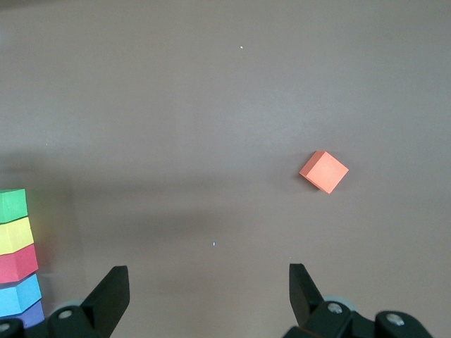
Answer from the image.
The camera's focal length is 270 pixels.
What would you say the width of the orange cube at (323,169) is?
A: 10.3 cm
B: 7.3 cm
B: 7.3 cm
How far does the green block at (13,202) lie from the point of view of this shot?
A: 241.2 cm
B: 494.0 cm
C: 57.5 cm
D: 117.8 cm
C: 57.5 cm
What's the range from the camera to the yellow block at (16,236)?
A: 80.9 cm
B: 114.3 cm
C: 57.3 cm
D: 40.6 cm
C: 57.3 cm
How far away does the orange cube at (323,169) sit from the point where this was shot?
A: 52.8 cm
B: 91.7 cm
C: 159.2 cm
A: 52.8 cm
